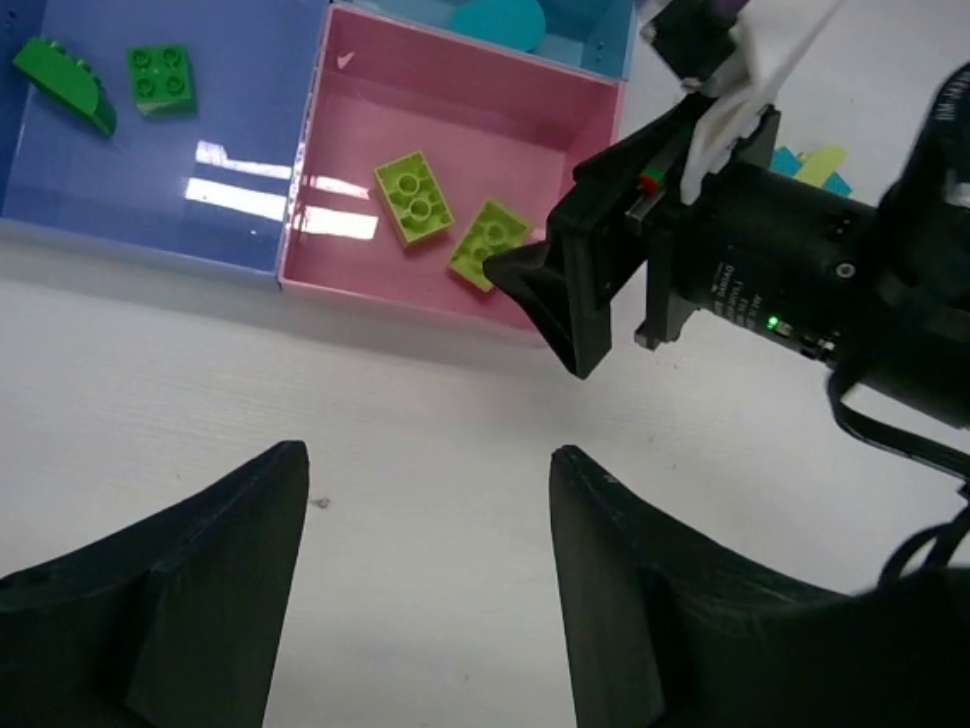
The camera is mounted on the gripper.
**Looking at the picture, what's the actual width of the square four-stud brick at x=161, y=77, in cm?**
3.3 centimeters.

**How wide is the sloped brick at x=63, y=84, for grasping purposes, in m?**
0.026 meters.

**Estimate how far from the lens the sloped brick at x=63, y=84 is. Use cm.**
34.9 centimeters.

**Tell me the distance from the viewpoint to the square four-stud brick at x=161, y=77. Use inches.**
14.8 inches.

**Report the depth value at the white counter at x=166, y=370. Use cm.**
38.8 centimeters.

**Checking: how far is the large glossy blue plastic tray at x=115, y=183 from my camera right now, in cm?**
38.2 centimeters.

